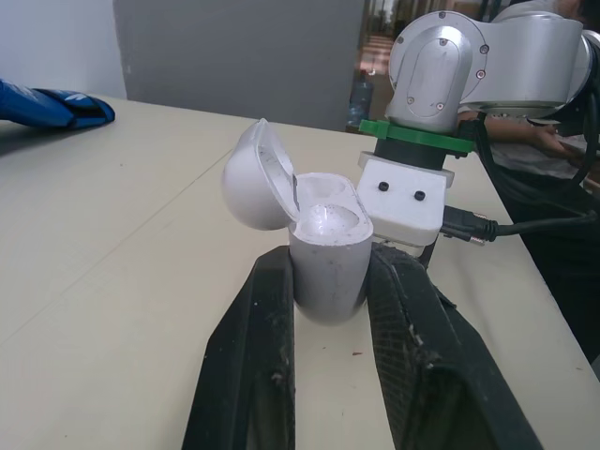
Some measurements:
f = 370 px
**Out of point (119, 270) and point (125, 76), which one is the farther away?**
Point (125, 76).

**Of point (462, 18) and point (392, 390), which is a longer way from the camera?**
Point (462, 18).

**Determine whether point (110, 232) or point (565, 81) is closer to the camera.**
Point (565, 81).

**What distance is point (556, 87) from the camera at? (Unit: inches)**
7.9 inches.

